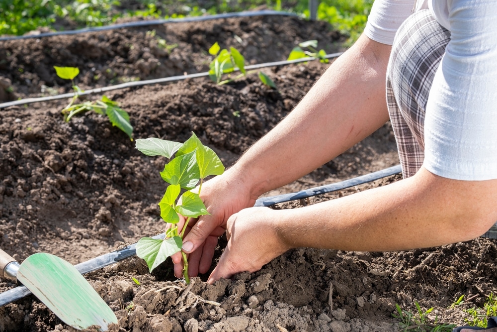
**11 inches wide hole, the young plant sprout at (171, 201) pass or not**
Yes.

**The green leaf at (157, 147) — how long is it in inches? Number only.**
2.6

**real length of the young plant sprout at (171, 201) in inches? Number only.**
8.4

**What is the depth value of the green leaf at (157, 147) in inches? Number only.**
44.5

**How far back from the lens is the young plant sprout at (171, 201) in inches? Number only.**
44.2

